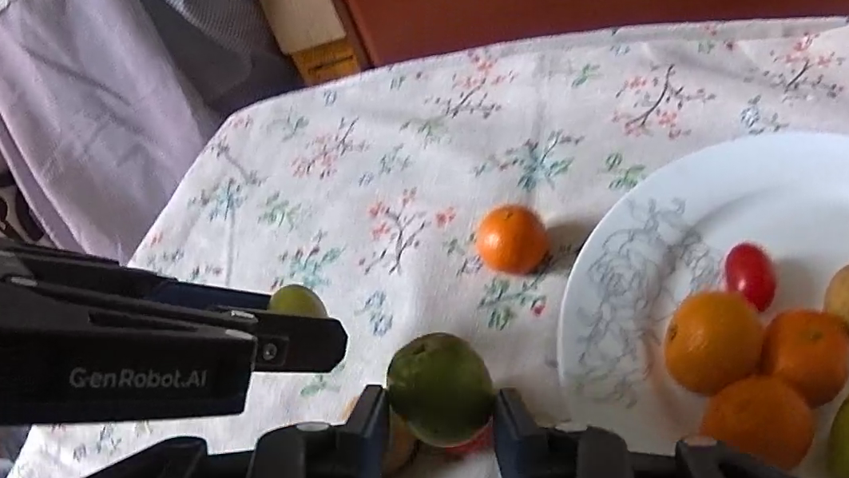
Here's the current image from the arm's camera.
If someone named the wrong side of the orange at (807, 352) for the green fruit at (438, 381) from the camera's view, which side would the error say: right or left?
right
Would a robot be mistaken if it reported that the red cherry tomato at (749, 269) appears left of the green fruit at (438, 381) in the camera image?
yes
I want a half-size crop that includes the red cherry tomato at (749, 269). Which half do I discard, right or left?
left
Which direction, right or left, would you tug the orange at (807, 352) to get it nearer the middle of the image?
left
